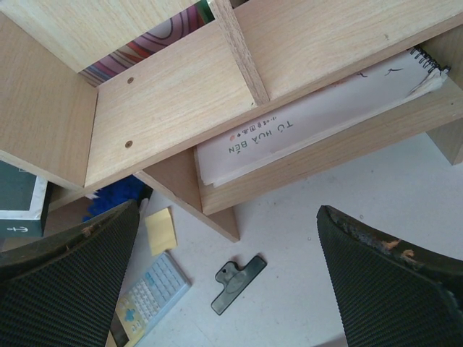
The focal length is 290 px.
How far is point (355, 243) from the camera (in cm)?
10.5
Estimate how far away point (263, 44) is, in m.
0.26
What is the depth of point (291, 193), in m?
0.45
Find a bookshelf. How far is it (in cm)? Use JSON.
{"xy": [207, 83], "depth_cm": 26.2}
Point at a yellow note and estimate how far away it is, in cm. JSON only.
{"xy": [160, 225], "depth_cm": 52.1}
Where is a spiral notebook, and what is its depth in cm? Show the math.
Position in the image: (409, 75)
Edge pixels: (199, 168), (436, 63)
Apparent span = √((436 - 199)² + (168 - 63)²) = 259 px
Actual span ≈ 28.6 cm
Depth = focal length · actual span / apparent span = 290 · 28.6 / 259 = 32.0 cm
